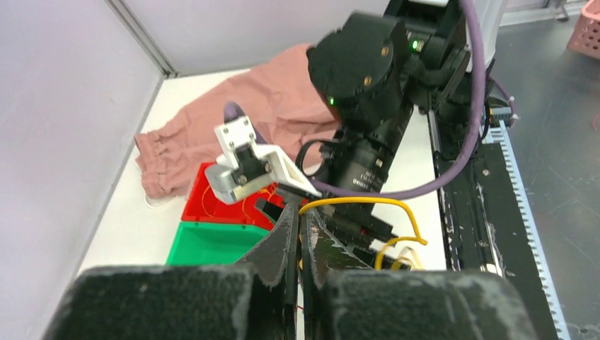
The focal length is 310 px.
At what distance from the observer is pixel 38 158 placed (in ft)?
1.91

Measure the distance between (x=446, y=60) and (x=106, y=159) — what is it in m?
0.76

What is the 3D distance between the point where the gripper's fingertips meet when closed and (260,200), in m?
0.13

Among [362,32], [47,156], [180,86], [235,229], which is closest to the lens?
[362,32]

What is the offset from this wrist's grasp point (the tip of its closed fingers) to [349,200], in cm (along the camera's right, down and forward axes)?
(3.2, 0.1, 6.0)

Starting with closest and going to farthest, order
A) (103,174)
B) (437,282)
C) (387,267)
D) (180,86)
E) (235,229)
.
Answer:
(437,282) < (387,267) < (235,229) < (103,174) < (180,86)

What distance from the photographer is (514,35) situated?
668 mm

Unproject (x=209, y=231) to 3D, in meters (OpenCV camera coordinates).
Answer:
(-0.163, 0.104, 0.522)

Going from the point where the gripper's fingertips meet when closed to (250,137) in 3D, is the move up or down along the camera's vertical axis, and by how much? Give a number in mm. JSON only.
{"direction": "up", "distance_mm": 41}

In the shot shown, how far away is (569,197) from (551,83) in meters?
0.25

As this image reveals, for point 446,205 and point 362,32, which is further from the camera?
point 446,205

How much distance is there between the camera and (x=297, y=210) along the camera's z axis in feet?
0.43

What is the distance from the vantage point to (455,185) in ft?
1.73

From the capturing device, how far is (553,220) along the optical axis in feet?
1.51

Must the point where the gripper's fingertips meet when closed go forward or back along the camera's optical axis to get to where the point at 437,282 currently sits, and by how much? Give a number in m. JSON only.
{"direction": "back", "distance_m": 0.117}

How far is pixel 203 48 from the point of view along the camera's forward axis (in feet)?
2.85

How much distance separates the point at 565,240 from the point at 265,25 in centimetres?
76.7

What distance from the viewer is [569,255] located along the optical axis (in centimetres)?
43.4

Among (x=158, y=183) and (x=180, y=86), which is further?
(x=180, y=86)

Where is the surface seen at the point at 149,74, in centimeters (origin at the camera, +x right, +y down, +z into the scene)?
(-45.0, -28.1, 88.1)

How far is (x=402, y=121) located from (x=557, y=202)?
393 millimetres

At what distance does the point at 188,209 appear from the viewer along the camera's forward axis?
21.19 inches

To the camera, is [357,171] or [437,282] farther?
[357,171]

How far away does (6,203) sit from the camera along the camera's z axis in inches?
20.81

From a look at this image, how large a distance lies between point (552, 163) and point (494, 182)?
10.0cm

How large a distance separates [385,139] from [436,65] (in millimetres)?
72

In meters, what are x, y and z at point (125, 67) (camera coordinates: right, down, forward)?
(-0.471, -0.271, 0.797)
